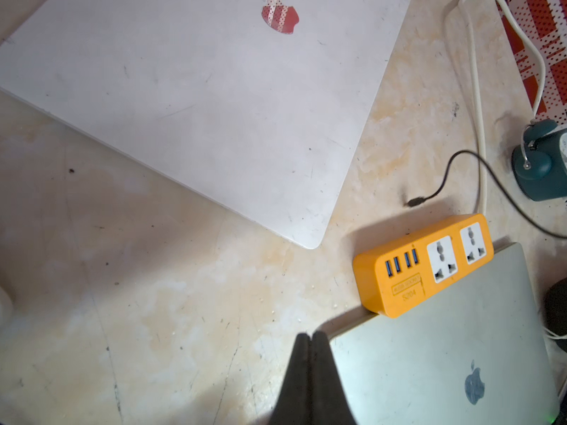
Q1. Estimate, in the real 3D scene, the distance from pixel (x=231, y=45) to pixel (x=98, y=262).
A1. about 6.4 inches

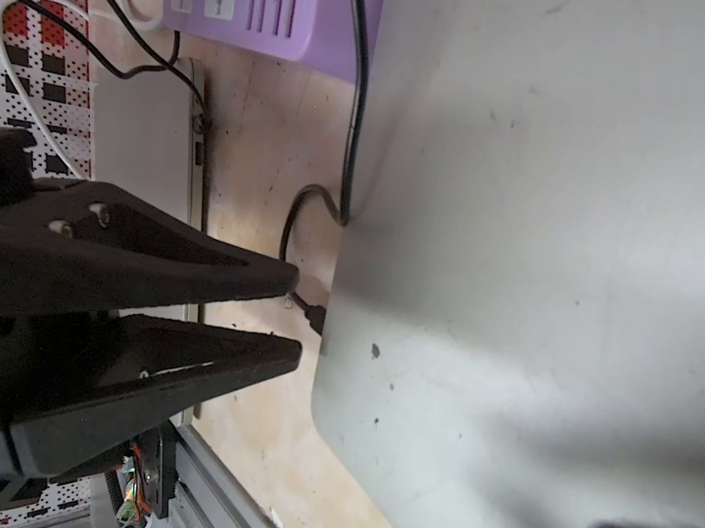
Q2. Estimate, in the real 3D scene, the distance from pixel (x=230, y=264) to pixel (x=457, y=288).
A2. about 3.4 inches

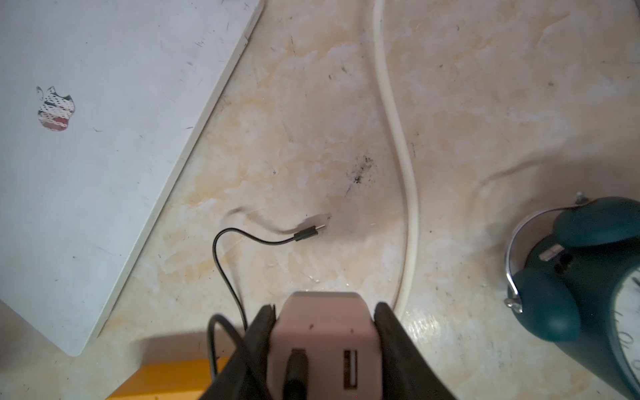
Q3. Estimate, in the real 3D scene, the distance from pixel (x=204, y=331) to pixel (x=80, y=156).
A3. about 6.3 inches

